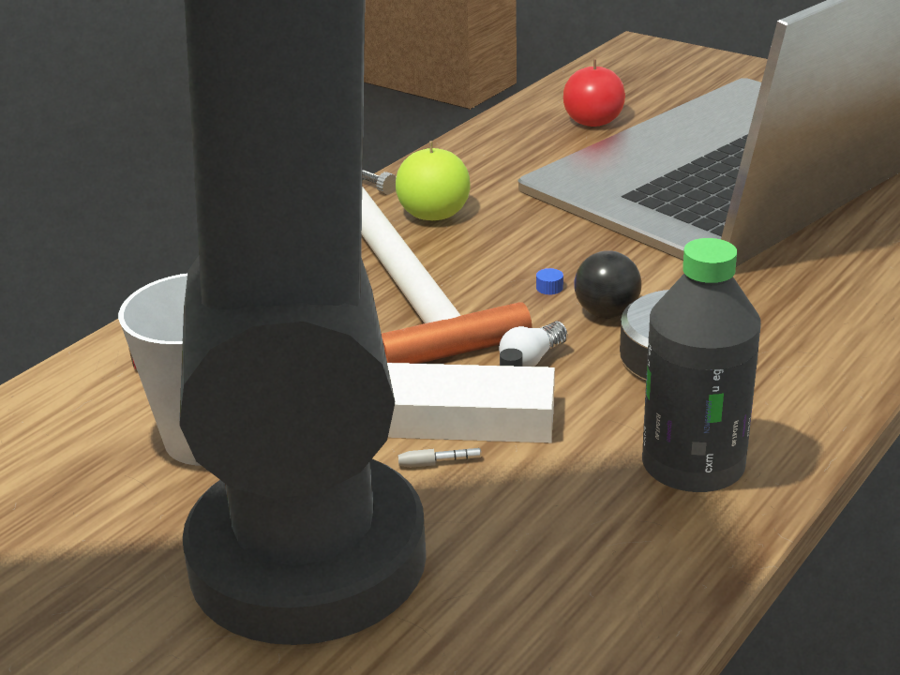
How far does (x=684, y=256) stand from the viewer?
29.77 inches

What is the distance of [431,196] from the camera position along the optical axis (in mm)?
1096

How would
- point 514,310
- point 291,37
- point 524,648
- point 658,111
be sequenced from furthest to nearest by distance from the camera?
point 658,111
point 514,310
point 524,648
point 291,37

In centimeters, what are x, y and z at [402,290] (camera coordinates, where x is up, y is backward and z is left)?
(3.6, -100.9, 3.6)

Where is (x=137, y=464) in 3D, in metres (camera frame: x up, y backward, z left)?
(-0.082, -0.853, 0.203)

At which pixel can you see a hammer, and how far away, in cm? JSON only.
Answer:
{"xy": [430, 303], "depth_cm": 96.7}

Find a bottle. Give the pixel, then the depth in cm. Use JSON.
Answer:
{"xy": [700, 374], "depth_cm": 76.4}

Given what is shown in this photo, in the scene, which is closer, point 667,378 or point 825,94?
point 667,378

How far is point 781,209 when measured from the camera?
1.045 metres

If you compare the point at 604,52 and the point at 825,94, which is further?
the point at 604,52

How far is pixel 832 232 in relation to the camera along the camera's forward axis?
42.85 inches

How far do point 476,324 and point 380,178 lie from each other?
278 mm

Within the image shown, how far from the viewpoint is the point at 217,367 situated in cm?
62.1

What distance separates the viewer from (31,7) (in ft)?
12.492

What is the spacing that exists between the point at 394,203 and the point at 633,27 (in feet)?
8.156

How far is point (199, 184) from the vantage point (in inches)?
24.45

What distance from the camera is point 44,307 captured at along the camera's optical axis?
2.342 metres

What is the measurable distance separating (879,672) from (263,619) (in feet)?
3.512

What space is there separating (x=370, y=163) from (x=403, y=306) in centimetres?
183.8
